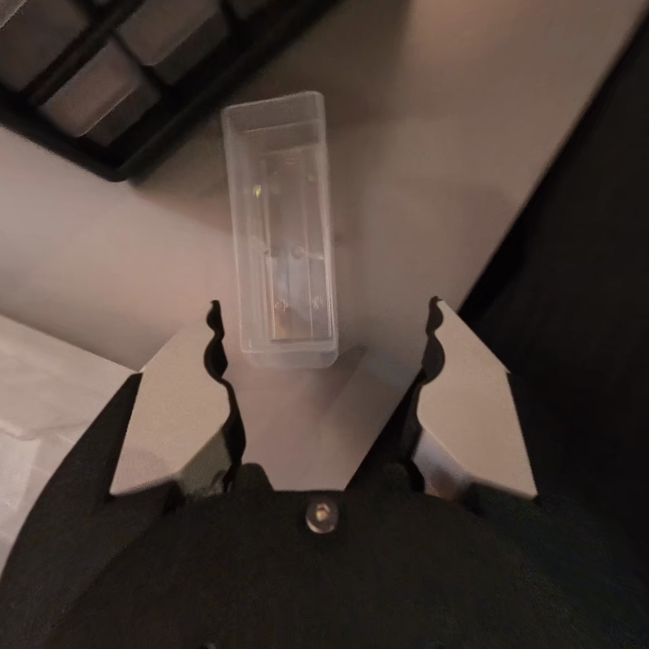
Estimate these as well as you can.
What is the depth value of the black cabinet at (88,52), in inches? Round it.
5 in
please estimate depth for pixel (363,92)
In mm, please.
182 mm
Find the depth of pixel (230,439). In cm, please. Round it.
7 cm
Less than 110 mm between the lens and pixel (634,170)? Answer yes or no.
no
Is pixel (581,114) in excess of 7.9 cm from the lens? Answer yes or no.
yes
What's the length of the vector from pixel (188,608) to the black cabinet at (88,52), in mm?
222 mm
